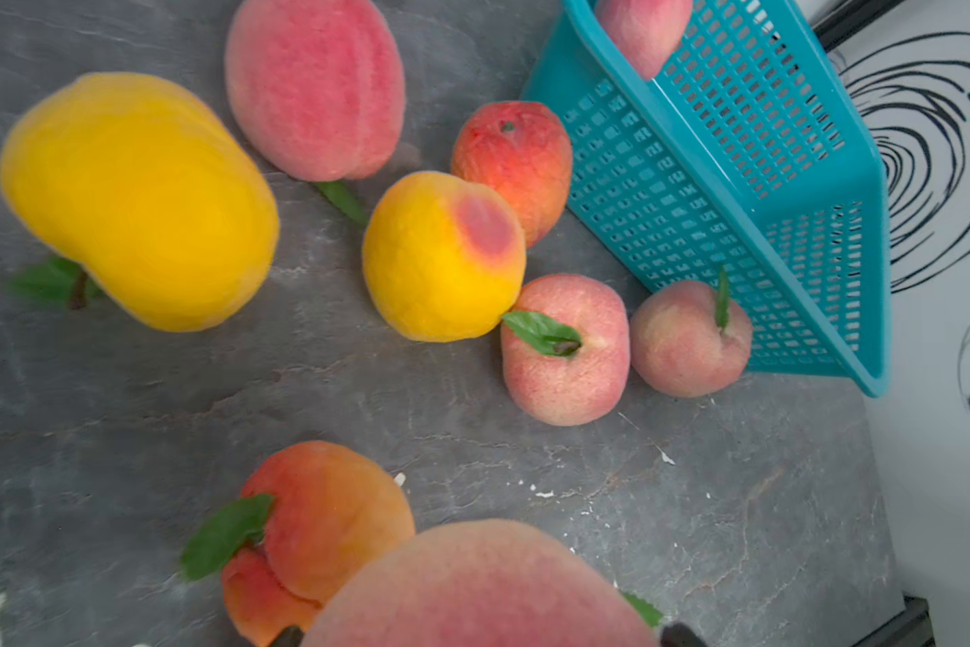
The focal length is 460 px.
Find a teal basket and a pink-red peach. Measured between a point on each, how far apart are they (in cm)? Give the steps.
Teal basket: at (724, 160), depth ≈ 46.6 cm
Pink-red peach: at (314, 65), depth ≈ 17.5 cm
Difference across the image ≈ 32.7 cm
Depth difference = 46.6 − 17.5 = 29.1 cm
Straight-line distance = √(difference across the image² + depth difference²) = √(32.7² + 29.1²) = 43.8 cm
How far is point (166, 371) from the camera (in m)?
0.19
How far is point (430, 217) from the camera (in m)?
0.19
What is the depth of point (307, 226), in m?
0.23
